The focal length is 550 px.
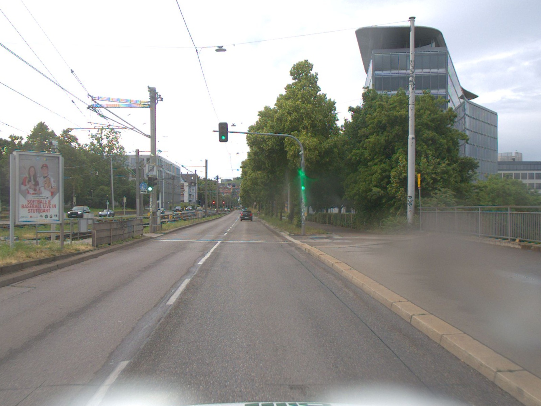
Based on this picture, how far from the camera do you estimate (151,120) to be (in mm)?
31475

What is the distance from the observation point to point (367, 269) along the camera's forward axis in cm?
1210

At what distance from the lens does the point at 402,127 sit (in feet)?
108

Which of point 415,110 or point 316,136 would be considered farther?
point 316,136

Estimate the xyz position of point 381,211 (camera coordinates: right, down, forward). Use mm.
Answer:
(7323, 569, 36231)

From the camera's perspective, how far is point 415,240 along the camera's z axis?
23494 mm

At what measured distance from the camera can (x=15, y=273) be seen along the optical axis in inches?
441

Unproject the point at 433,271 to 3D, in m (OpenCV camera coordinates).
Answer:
(3.60, 1.44, 12.11)

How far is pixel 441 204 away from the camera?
1104 inches

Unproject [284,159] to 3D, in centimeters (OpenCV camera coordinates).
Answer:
(105, -326, 4259)

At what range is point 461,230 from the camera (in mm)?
23579

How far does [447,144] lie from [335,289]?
78.3 ft

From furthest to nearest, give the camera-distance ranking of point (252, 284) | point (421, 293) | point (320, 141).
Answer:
point (320, 141)
point (252, 284)
point (421, 293)

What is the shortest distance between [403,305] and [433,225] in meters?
19.9

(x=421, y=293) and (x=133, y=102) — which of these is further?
(x=133, y=102)

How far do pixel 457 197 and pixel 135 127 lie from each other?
19.7 metres

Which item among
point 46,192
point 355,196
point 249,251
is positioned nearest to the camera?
point 46,192

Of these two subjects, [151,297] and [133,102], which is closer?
[151,297]

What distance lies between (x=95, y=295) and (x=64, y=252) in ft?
20.7

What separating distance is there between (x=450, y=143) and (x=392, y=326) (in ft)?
90.7

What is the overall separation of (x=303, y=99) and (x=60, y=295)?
98.4ft

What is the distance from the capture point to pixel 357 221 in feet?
139

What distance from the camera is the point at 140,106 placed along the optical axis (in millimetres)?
32066
